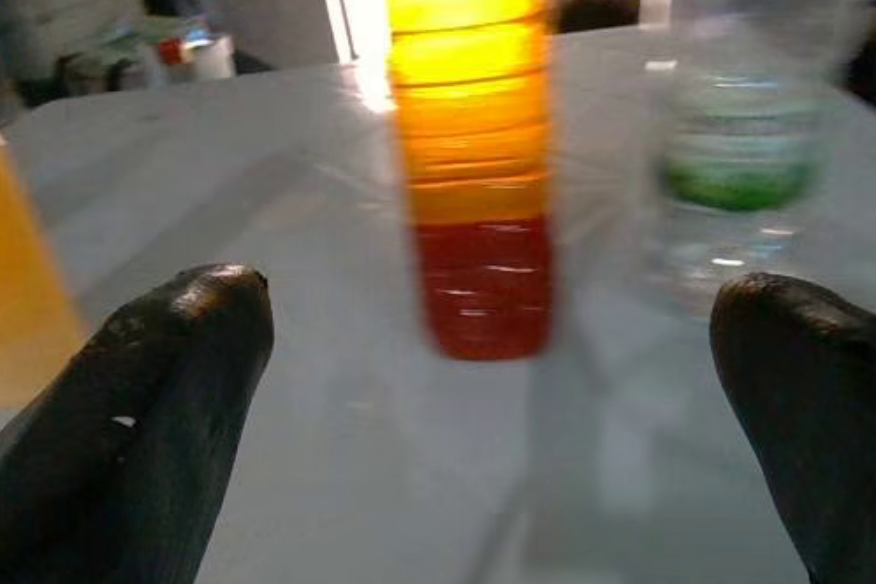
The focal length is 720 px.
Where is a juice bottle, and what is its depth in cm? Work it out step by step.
Position in the image: (468, 58)
Edges: (395, 100), (548, 96)
Size in the image = √((548 - 395)² + (100 - 96)²) = 153 px
Actual size ≈ 5.1 cm
Distance = focal length · actual size / size in the image = 720 · 5.1 / 153 = 24.0 cm
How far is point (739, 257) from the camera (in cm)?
26.2
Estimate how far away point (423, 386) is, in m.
0.272
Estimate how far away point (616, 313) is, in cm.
29.6
